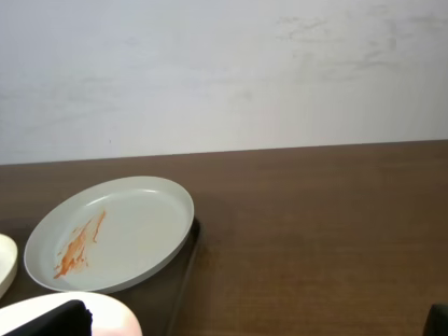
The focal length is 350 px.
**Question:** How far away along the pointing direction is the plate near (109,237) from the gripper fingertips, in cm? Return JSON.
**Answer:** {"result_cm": 27.7}

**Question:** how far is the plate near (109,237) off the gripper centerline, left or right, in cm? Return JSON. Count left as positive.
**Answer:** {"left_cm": 17.3}

